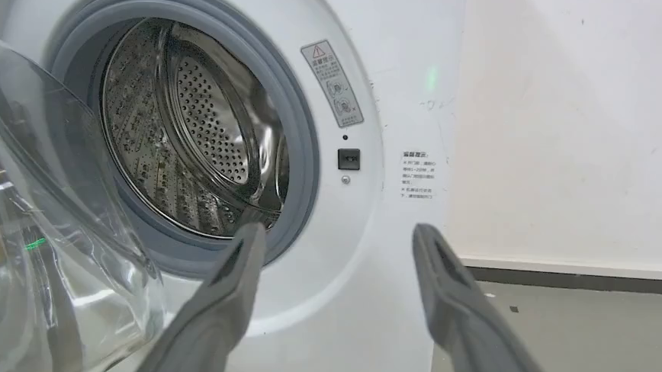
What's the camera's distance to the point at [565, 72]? That's 745 mm.
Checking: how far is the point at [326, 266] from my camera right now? It's about 430 mm away.
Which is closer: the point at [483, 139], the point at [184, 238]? The nearer one is the point at [184, 238].
